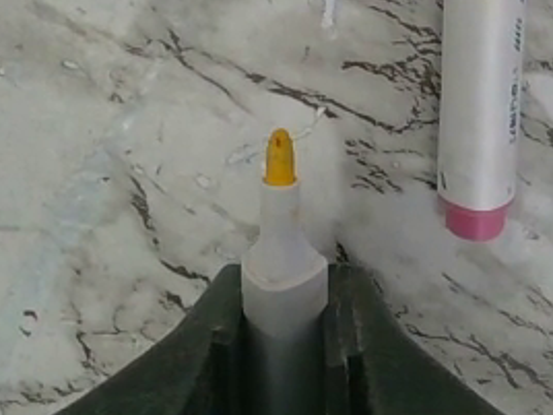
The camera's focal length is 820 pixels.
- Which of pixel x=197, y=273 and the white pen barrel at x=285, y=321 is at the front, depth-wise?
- the white pen barrel at x=285, y=321
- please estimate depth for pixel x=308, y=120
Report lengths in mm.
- 142 millimetres
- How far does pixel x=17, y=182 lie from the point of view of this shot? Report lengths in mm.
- 156 millimetres
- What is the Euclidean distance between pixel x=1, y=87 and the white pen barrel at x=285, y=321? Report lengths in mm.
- 73 millimetres
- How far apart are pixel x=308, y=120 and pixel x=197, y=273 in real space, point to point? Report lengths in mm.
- 37 millimetres
